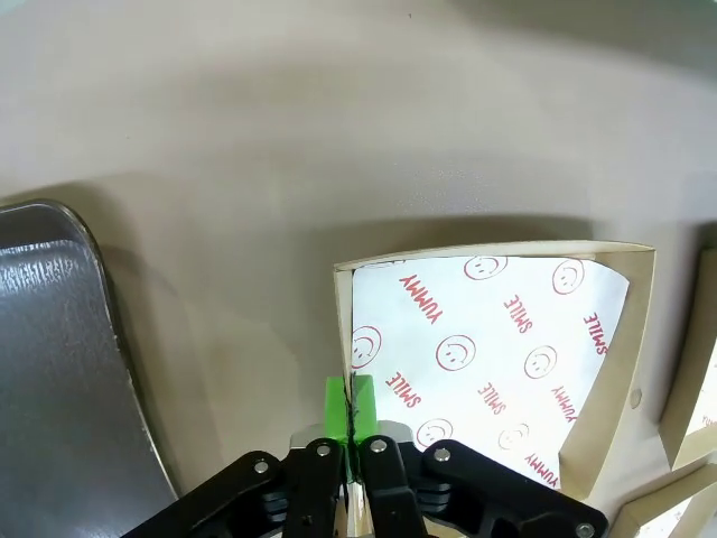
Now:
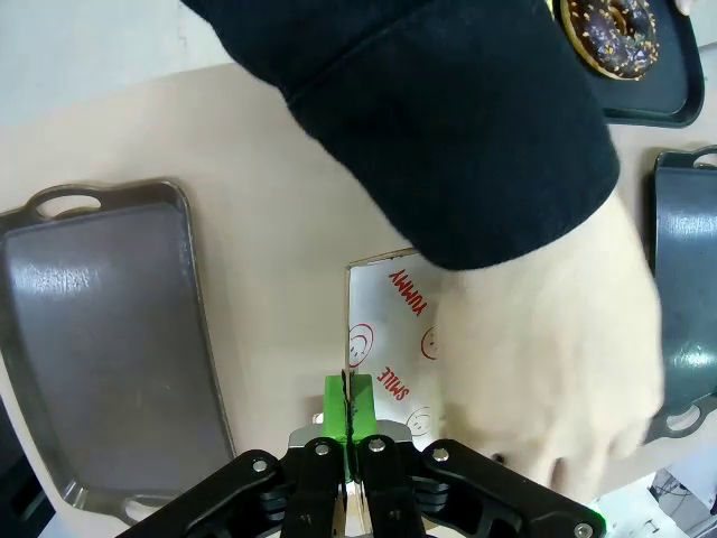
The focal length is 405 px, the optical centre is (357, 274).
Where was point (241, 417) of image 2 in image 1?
out of view
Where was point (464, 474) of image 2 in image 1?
on the gripper
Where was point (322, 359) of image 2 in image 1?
hidden
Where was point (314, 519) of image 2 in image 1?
on the gripper
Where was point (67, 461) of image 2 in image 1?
out of view
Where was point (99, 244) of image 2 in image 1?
out of view
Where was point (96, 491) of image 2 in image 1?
out of view
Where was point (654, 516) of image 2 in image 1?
out of view
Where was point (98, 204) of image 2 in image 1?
out of view
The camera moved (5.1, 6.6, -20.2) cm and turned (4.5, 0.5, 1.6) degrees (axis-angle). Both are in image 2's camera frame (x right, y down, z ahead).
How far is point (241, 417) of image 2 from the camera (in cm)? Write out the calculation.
Match in image 1: out of view, so can't triangulate
Estimated depth ≈ 39.8 cm
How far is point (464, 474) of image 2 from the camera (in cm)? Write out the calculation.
Match in image 1: it moves with the camera, so can't triangulate
Estimated depth ≈ 9.9 cm
